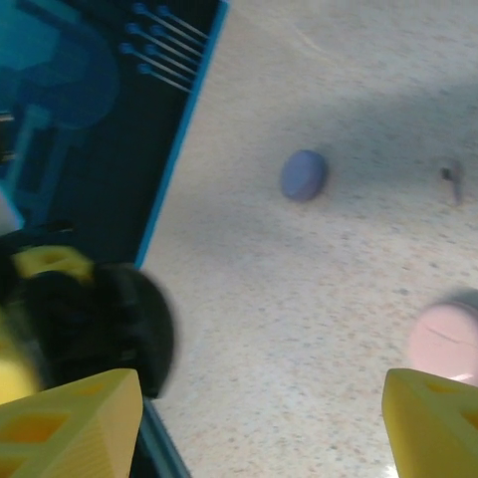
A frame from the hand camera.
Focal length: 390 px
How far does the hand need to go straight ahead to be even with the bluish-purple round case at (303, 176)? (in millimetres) 272 millimetres
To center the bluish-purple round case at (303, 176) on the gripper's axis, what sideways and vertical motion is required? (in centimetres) right: 4.0 centimetres; down: 2.9 centimetres
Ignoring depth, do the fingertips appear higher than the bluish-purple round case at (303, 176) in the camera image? no
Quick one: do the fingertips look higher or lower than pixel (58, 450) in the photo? higher
